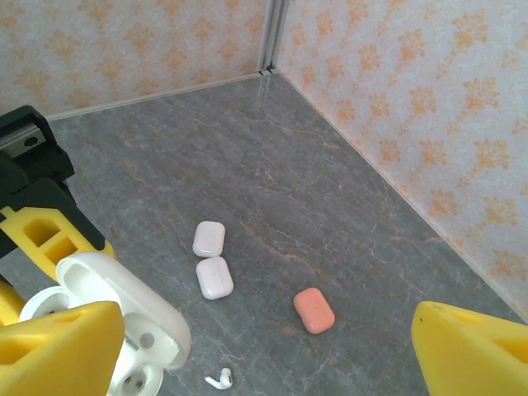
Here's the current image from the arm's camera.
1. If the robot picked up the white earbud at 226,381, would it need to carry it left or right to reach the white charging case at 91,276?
left
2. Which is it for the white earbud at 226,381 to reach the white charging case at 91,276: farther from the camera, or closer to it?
closer
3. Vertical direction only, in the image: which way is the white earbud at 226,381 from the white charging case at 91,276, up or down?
down
